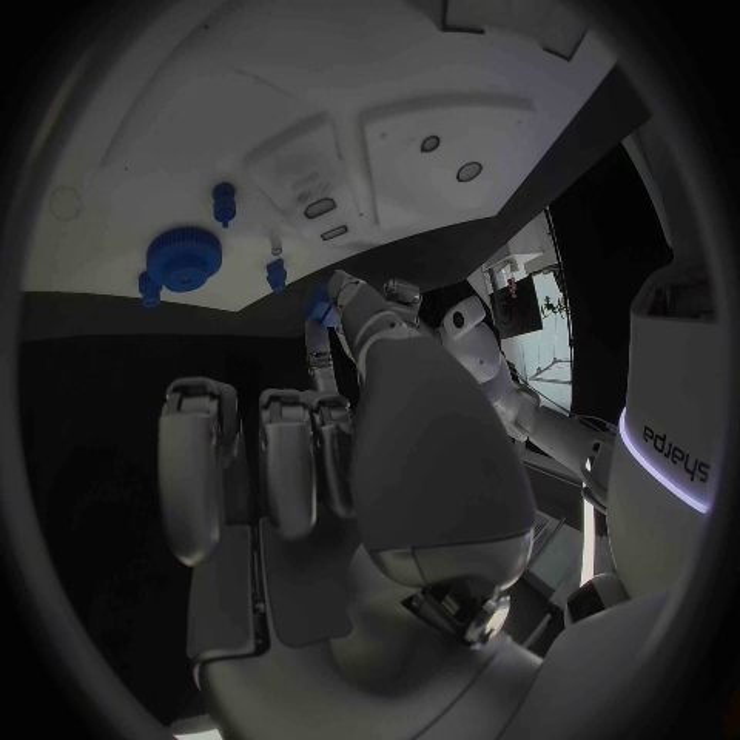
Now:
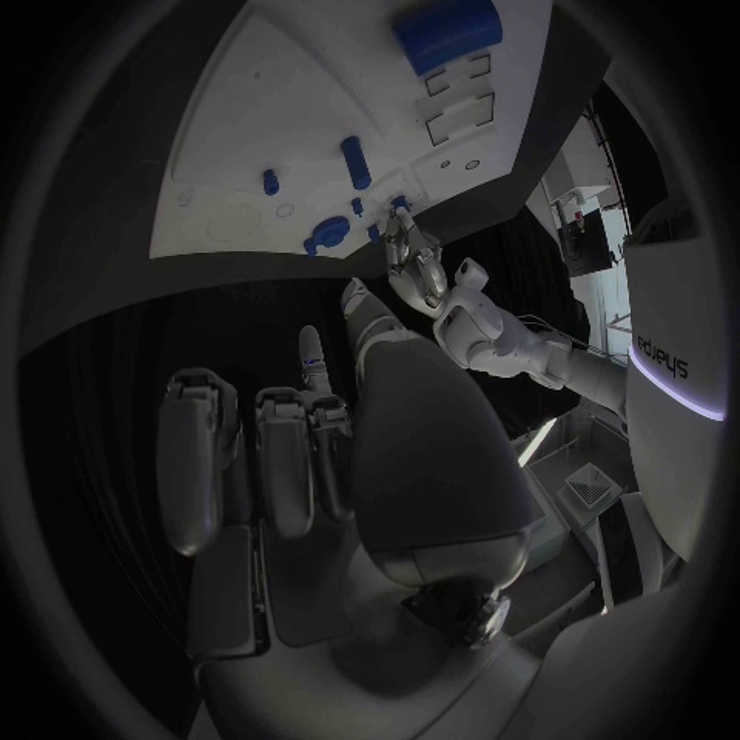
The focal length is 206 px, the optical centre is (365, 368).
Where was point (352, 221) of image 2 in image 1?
[230, 248]
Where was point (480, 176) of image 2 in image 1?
[465, 205]
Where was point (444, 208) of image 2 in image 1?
[394, 253]
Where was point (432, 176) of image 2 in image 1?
[399, 167]
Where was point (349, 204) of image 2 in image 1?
[212, 199]
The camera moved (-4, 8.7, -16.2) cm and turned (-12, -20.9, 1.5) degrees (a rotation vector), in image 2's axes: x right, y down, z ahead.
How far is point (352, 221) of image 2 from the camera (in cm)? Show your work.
Match in image 1: (230, 248)
Lens distortion: too large to triangulate
Depth ≈ 31.6 cm
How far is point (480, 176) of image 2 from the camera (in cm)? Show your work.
Match in image 1: (465, 205)
Lens distortion: too large to triangulate
Depth ≈ 26.1 cm
